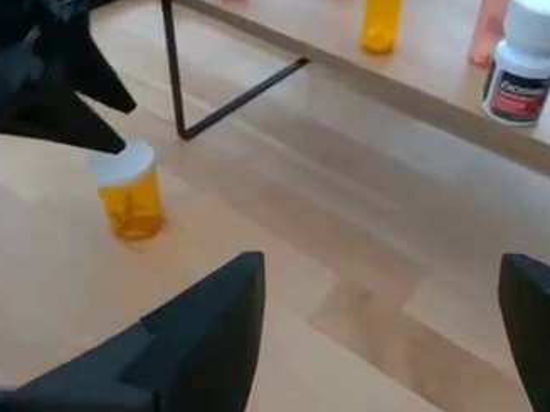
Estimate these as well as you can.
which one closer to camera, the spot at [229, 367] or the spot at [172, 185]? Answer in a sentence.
Comparing the spot at [229, 367] with the spot at [172, 185], the nearer to the camera is the spot at [229, 367].

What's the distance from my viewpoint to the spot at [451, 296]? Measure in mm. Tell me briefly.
The spot at [451, 296] sits 385 mm from the camera.

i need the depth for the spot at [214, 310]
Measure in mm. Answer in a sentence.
In this image, the depth of the spot at [214, 310] is roughly 80 mm.

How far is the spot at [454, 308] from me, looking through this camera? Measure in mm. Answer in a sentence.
The distance between the lens and the spot at [454, 308] is 378 mm.

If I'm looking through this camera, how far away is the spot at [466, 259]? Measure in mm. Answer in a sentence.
Looking through the camera, the spot at [466, 259] is about 409 mm away.

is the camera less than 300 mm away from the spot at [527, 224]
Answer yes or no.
no

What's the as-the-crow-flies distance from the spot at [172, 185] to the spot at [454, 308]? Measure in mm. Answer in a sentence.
distance from the spot at [172, 185] to the spot at [454, 308] is roughly 247 mm

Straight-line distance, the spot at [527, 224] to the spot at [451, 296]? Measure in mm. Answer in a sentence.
Between the spot at [527, 224] and the spot at [451, 296], the distance is 107 mm.

